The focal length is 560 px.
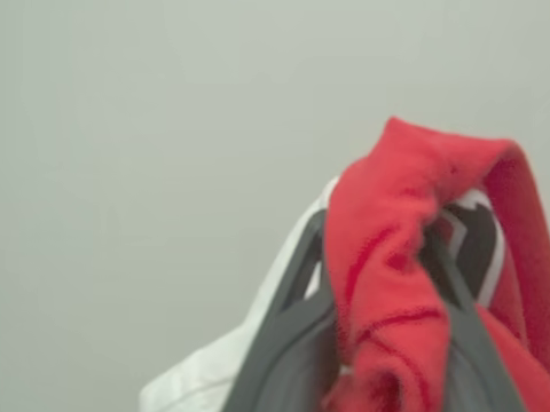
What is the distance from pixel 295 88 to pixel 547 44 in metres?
0.228

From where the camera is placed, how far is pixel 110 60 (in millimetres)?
545

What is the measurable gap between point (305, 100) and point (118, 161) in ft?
0.604

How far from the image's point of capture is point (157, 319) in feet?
1.900

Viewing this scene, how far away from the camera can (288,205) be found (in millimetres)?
532

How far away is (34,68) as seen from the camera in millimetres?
561

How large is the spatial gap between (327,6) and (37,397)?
0.480 m

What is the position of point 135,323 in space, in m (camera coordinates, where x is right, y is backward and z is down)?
(-0.130, -0.584, 0.113)

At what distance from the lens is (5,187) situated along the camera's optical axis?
58.7 centimetres

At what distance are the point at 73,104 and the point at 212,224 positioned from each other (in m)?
0.168

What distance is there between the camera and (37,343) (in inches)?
24.02

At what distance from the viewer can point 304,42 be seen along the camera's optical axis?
1.656ft

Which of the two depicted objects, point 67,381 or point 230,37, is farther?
point 67,381

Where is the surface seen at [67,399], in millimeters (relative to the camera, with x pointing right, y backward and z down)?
(-202, -614, 194)

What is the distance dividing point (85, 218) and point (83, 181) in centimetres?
3.5

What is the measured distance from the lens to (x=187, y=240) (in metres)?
0.559

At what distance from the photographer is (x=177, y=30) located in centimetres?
52.7

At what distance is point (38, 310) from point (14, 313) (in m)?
0.025

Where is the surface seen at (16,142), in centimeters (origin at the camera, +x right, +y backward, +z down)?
(-23.6, -57.7, -6.0)

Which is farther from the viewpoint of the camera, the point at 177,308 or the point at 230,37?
the point at 177,308
